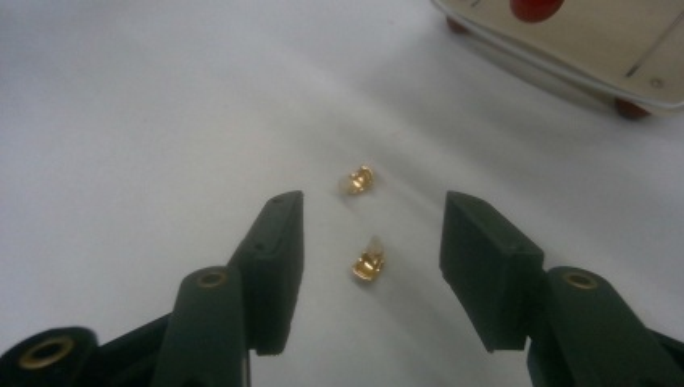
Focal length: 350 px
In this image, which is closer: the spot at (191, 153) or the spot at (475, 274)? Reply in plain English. Looks like the spot at (475, 274).
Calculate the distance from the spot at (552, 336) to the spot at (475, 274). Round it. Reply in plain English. approx 2 cm
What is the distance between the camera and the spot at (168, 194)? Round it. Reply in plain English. Roughly 17 cm from the viewpoint.
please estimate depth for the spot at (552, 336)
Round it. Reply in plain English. The camera is 6 cm from the spot at (552, 336).
